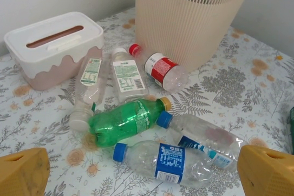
> For my lab report, what is the width of the green bottle at (x=125, y=122)? A rough figure will do.
About 0.06 m.
> Nearer to camera: the green bottle at (x=125, y=122), or the bin at (x=184, y=19)?
The green bottle.
> Camera-to-plastic bottles at (x=176, y=162) range? A rough figure will do.
About 0.33 m.
> The green bottle at (x=125, y=122): how long? A rough figure will do.
About 0.16 m.
> Next: the table at (x=260, y=89) or the tissue box at (x=55, y=40), which is closer to the camera?
The tissue box.
